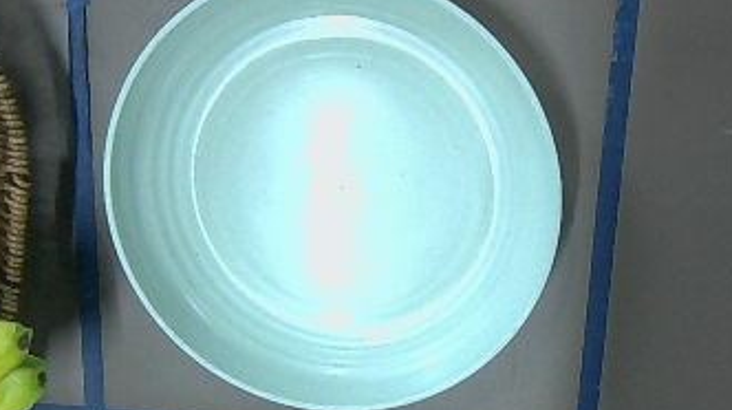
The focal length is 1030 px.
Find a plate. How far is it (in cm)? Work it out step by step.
Position in the image: (331, 166)
Edges: (104, 187), (558, 187)
Apparent span = 558 - 104 = 454 px
Actual span ≈ 19.4 cm
Distance = focal length × actual span / apparent span = 1030 × 19.4 / 454 = 44.0 cm
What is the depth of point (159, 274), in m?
0.455
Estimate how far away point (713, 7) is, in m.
0.437
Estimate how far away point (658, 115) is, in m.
0.451
